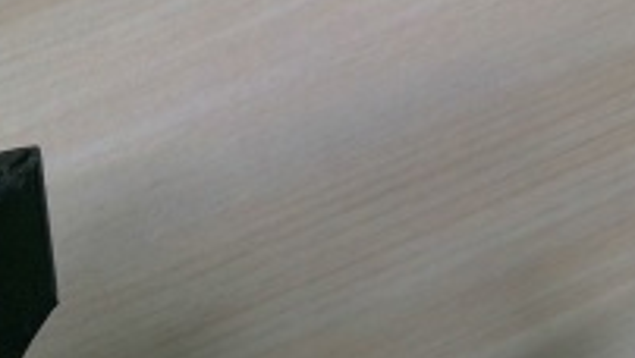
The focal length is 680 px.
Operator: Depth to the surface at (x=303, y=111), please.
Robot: About 0.132 metres.
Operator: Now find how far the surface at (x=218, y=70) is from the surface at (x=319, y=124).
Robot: About 0.023 metres.
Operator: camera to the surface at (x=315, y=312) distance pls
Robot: About 0.120 metres.
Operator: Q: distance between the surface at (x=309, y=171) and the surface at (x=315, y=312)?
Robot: About 0.026 metres.
